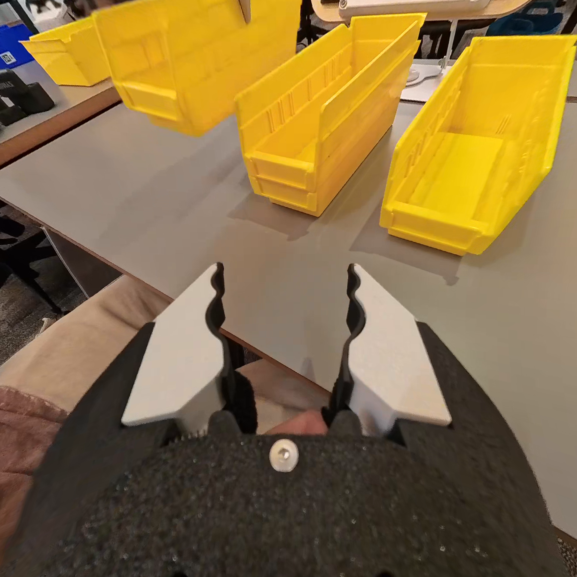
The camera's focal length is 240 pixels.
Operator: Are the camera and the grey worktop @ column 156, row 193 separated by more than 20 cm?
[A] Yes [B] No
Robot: [A] Yes
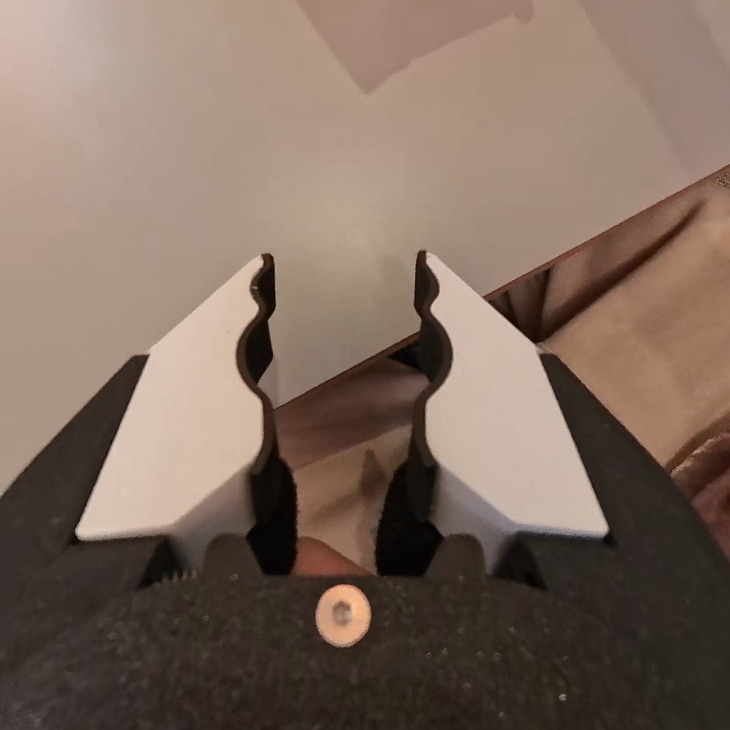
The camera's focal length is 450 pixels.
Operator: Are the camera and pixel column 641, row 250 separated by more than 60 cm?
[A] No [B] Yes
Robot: [A] No
